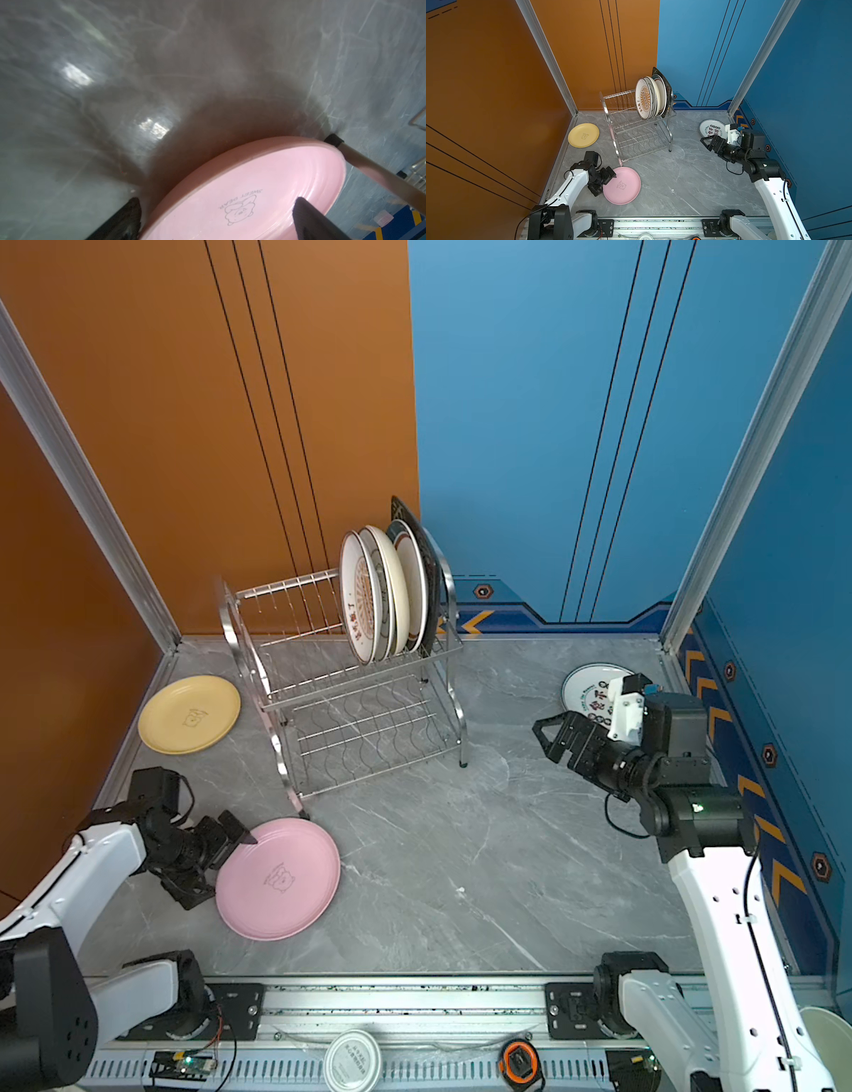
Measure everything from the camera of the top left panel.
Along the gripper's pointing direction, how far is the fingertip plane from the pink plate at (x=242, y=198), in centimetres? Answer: 4 centimetres.
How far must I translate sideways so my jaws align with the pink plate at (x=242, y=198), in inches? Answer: 1 inch right.
